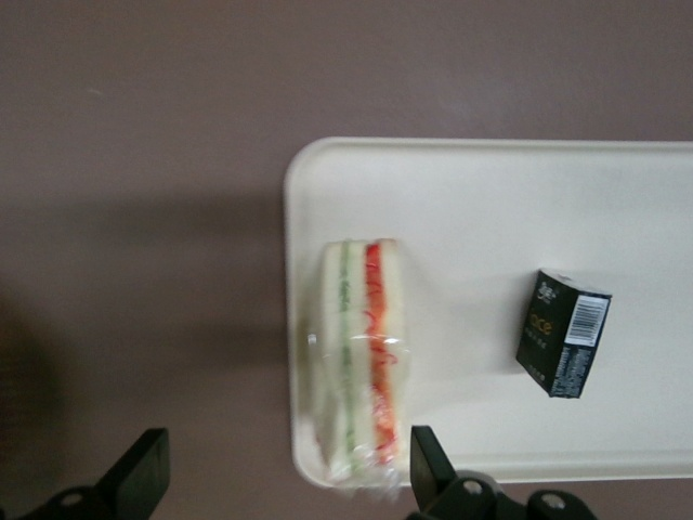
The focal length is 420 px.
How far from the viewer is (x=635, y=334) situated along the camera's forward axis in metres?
0.325

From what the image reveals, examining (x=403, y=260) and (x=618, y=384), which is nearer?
(x=403, y=260)

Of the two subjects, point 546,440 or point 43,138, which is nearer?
point 43,138

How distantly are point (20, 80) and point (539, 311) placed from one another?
0.380 m

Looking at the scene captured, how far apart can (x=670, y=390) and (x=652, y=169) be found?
180mm

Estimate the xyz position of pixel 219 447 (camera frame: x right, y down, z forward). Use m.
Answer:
(-0.104, 0.145, 0.332)

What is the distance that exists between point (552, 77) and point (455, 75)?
6.6 centimetres

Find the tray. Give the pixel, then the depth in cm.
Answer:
(605, 195), 29.9 cm

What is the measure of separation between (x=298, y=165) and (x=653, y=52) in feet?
0.815

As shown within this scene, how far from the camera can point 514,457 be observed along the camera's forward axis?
0.345 metres

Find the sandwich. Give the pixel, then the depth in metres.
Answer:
(362, 363), 0.244 metres

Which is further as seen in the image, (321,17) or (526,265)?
(526,265)

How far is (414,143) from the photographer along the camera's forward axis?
284 mm

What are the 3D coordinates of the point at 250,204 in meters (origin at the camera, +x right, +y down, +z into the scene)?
(-0.068, -0.042, 0.290)

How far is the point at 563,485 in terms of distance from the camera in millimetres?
355

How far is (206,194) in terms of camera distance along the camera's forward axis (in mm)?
287

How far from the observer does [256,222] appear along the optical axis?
29.3 cm

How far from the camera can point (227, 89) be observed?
0.272 m

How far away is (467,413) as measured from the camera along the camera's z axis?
1.097 feet
